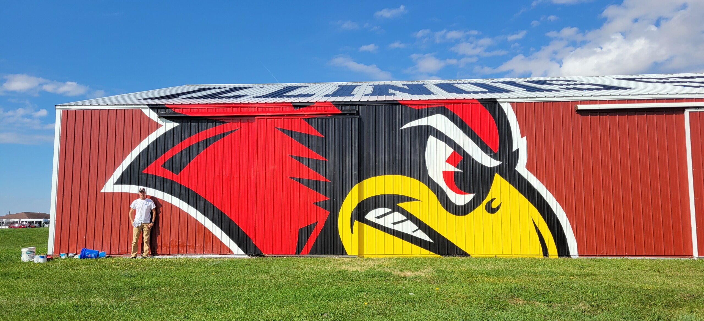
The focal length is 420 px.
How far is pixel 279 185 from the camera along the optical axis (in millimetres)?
10219

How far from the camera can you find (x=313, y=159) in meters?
10.2

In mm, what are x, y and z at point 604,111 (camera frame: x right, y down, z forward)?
(5955, -1159, 9953)

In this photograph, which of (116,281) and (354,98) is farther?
(354,98)

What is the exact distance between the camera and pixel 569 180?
9875mm

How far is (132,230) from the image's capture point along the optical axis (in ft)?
33.5

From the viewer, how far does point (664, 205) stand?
9688 mm

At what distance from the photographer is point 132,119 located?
10.5 m

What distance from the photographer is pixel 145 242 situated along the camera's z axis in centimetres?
1009

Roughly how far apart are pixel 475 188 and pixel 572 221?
7.63 ft

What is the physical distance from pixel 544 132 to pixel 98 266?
10350 mm

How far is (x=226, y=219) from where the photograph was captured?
1020cm

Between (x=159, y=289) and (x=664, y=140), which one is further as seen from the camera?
(x=664, y=140)

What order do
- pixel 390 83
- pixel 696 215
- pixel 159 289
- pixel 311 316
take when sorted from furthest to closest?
1. pixel 390 83
2. pixel 696 215
3. pixel 159 289
4. pixel 311 316

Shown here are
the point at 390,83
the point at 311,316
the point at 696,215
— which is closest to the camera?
the point at 311,316

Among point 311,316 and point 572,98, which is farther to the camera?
point 572,98

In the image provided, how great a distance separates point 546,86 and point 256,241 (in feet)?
30.6

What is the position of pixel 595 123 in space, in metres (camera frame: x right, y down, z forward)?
(5.73, -0.87, 9.96)

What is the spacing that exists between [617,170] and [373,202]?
573 centimetres

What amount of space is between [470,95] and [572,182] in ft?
10.4

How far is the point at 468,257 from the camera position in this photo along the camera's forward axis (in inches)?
378

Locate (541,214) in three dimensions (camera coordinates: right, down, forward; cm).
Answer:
(440, 126, 981)

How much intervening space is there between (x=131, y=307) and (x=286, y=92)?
855cm
